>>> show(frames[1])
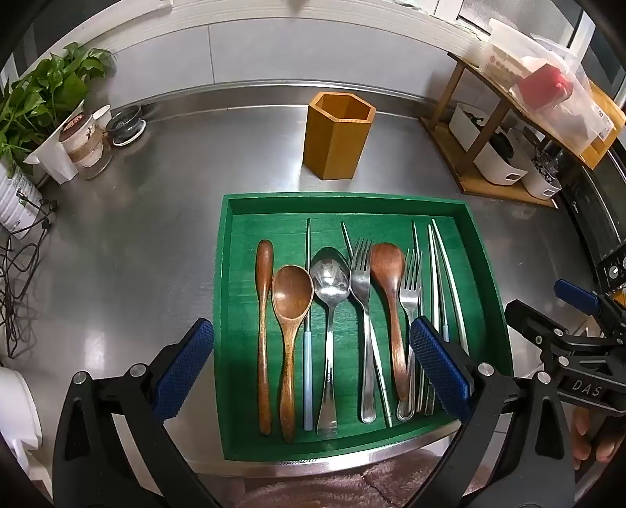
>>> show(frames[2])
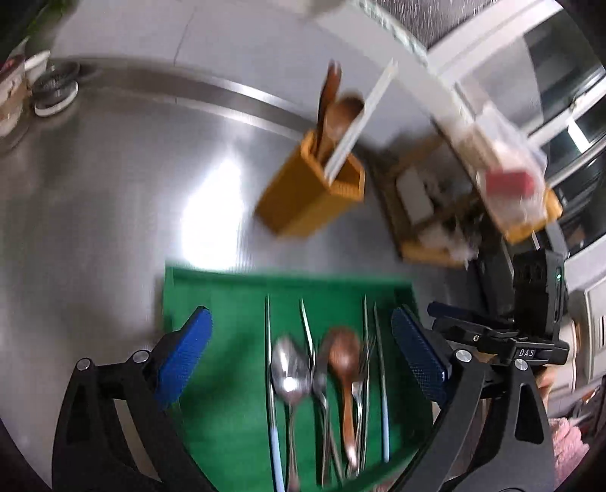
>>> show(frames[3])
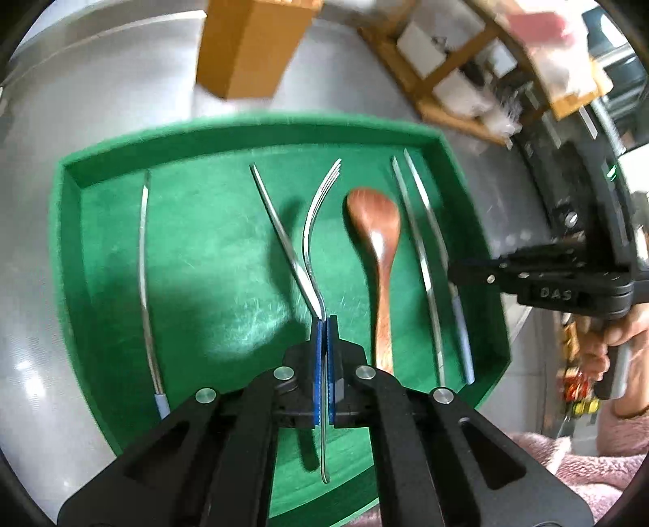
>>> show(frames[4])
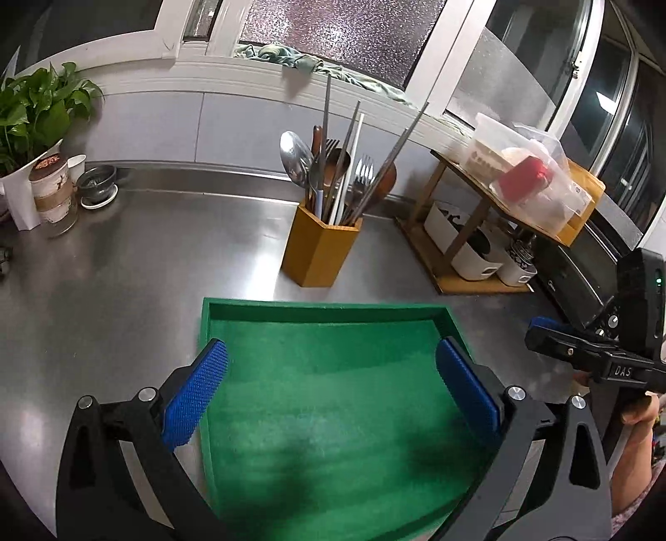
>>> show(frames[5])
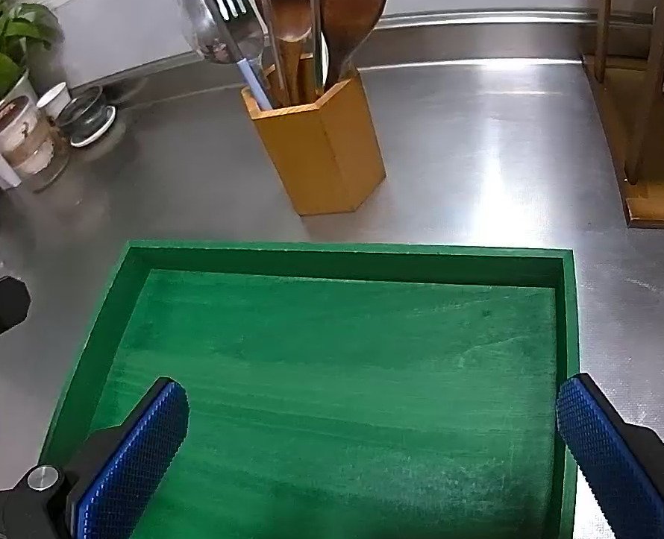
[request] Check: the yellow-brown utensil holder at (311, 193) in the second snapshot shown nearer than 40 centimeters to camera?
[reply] Yes
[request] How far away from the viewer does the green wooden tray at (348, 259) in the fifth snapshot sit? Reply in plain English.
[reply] Seen from the camera, the green wooden tray at (348, 259) in the fifth snapshot lies at a depth of 28.7 centimeters.
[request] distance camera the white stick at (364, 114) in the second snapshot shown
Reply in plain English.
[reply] In camera coordinates, the white stick at (364, 114) in the second snapshot shown has a depth of 21.6 centimeters.
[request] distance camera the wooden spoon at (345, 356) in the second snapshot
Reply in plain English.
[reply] The photo places the wooden spoon at (345, 356) in the second snapshot at a depth of 22.0 centimeters.
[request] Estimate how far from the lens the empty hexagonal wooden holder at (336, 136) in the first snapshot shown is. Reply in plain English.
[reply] From the lens, the empty hexagonal wooden holder at (336, 136) in the first snapshot shown is about 26.1 centimeters away.
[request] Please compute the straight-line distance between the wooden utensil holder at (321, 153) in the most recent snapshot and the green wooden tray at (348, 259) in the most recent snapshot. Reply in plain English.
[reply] In the real scene, the wooden utensil holder at (321, 153) in the most recent snapshot and the green wooden tray at (348, 259) in the most recent snapshot are separated by 7.8 centimeters, point to point.
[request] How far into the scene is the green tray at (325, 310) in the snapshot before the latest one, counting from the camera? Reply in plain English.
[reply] The distance from the camera to the green tray at (325, 310) in the snapshot before the latest one is 28.0 centimeters.
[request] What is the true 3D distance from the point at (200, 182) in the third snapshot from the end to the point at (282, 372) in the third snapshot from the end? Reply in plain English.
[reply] distance from the point at (200, 182) in the third snapshot from the end to the point at (282, 372) in the third snapshot from the end is roughly 12.2 centimeters
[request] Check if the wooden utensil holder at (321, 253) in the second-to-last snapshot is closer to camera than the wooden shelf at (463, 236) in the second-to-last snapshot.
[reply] Yes
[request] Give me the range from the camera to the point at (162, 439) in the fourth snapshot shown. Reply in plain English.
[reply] The z-distance from the camera to the point at (162, 439) in the fourth snapshot shown is 4.7 centimeters.
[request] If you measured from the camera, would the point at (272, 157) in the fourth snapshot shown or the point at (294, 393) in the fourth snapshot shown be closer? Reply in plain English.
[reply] Comparing the point at (272, 157) in the fourth snapshot shown with the point at (294, 393) in the fourth snapshot shown, the nearer to the camera is the point at (294, 393) in the fourth snapshot shown.
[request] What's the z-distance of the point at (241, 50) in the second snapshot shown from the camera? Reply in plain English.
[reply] The camera sees the point at (241, 50) in the second snapshot shown at a depth of 23.7 centimeters.
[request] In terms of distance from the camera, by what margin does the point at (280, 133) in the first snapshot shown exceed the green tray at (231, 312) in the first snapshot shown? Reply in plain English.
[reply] The depth offset of the point at (280, 133) in the first snapshot shown relative to the green tray at (231, 312) in the first snapshot shown is 14.3 centimeters.
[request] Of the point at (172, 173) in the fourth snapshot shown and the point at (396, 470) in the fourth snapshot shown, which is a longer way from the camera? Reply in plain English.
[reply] Of the point at (172, 173) in the fourth snapshot shown and the point at (396, 470) in the fourth snapshot shown, the one farther from the camera is the point at (172, 173) in the fourth snapshot shown.
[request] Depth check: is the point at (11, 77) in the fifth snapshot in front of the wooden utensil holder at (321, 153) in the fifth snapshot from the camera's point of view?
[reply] No
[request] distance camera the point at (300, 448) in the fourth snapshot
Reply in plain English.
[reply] Measured from the camera, the point at (300, 448) in the fourth snapshot is 18.7 centimeters away.
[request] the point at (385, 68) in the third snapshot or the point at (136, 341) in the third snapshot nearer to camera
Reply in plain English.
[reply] Of the two, the point at (385, 68) in the third snapshot and the point at (136, 341) in the third snapshot, the one nearest the camera is the point at (136, 341) in the third snapshot.
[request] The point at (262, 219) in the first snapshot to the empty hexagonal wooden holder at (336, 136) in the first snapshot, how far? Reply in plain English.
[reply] Measured in 3D, the distance from the point at (262, 219) in the first snapshot to the empty hexagonal wooden holder at (336, 136) in the first snapshot is 13.2 centimeters.
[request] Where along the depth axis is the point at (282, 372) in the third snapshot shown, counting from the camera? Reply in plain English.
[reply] The point at (282, 372) in the third snapshot shown is at a depth of 7.7 centimeters.
